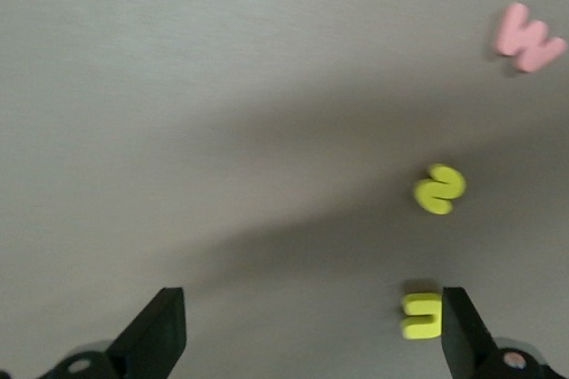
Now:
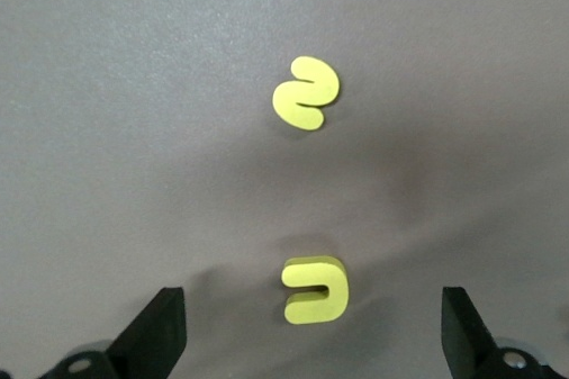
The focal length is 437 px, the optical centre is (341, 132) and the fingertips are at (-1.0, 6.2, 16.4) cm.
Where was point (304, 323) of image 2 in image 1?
[415, 338]
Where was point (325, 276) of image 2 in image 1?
[433, 309]
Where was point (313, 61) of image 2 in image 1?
[449, 170]
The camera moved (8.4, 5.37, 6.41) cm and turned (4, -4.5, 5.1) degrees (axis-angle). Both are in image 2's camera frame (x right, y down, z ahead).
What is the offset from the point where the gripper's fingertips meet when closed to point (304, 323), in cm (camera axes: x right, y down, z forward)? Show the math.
Match in image 1: (415, 338)
Lens distortion: small
Without the rotation = (415, 338) rotated by (-4, 4.5, -5.1) degrees = (475, 371)
Shift in x = 475 - 304 = 171 px
Pixels from centre = 475 - 341 = 134 px
Depth = (focal length * move right - pixels from centre * move ahead) / shift = (437 * 8.4 - 134 * 6.41) / 171 = (3670.8 - 858.94) / 171 = 2811.86 / 171 = 16.4 cm
Right of the camera = (x - centre x) * depth / focal length = (304 - 341) * 16.4 / 437 = -1.4 cm
Down from the camera = (y - centre y) * depth / focal length = (323 - 132) * 16.4 / 437 = 7.2 cm
Offset = (right, down, depth) - fingertips = (-1.4, 7.2, 16.4) - (-1.0, 6.2, 16.4) = (-0.4, 1.0, 0.0) cm
Is that point where the fingertips would close? yes
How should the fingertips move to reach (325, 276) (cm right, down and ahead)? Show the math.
Match in image 1: (433, 309)
Lens distortion: small
Without the rotation = (433, 309) rotated by (-4, 4.5, -5.1) degrees = (491, 339)
Shift in x = 491 - 325 = 166 px
Pixels from centre = 491 - 341 = 150 px
Depth = (focal length * move right - pixels from centre * move ahead) / shift = (437 * 8.4 - 150 * 6.41) / 166 = (3670.8 - 961.5) / 166 = 2709.3 / 166 = 16.3 cm
Right of the camera = (x - centre x) * depth / focal length = (325 - 341) * 16.3 / 437 = -0.6 cm
Down from the camera = (y - centre y) * depth / focal length = (276 - 132) * 16.3 / 437 = 5.4 cm
Offset = (right, down, depth) - fingertips = (-0.6, 5.4, 16.3) - (-1.0, 6.2, 16.4) = (0.4, -0.8, -0.1) cm
Is that point where the fingertips would close? yes
